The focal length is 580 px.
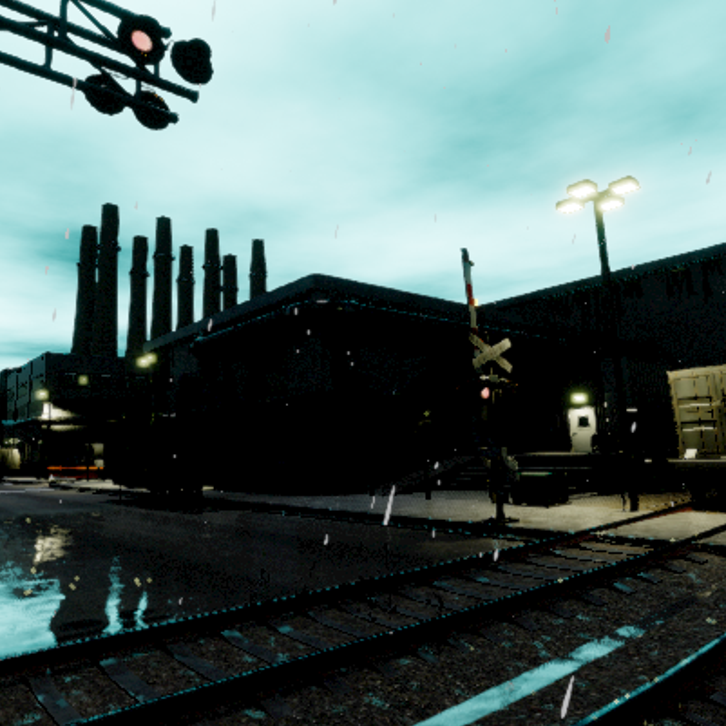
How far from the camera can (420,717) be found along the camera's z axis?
206 inches

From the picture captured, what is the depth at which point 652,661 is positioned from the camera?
623cm

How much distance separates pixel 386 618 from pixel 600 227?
587 inches

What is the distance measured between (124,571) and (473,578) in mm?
7157

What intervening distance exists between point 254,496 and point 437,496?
28.4 feet

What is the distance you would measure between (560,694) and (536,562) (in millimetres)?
5741

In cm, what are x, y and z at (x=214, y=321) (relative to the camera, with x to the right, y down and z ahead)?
(-935, -266, 3570)

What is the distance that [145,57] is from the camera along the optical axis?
8.19 meters

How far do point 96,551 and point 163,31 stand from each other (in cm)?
1212

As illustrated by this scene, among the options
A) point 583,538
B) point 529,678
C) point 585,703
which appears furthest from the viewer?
point 583,538

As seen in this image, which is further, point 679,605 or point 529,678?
point 679,605

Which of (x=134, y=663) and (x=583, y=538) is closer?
(x=134, y=663)

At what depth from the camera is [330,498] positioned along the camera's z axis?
2511 centimetres

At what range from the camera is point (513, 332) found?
38170 mm

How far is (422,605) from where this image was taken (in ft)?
28.0

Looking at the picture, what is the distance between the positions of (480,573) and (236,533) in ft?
29.5

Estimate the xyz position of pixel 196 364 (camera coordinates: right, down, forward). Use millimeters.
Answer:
(-11629, 54, 39683)

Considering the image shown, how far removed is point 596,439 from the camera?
80.4 ft

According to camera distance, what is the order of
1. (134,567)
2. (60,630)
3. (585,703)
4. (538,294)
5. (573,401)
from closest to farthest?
(585,703) < (60,630) < (134,567) < (573,401) < (538,294)

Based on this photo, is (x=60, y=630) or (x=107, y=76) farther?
(x=107, y=76)

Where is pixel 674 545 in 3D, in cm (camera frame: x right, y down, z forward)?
(583, 341, 1135)

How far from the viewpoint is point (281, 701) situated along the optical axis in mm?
5231

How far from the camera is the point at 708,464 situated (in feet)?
57.3
